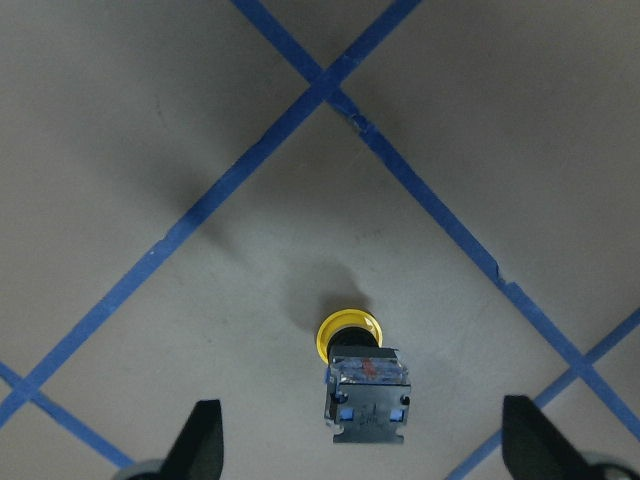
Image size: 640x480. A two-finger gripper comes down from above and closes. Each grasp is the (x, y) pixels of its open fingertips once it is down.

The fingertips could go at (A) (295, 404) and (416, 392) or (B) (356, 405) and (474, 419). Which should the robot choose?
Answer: A

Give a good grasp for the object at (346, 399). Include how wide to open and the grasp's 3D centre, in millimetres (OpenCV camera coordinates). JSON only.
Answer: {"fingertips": [[300, 378], [412, 386]], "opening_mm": 54, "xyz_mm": [16, 66, 219]}

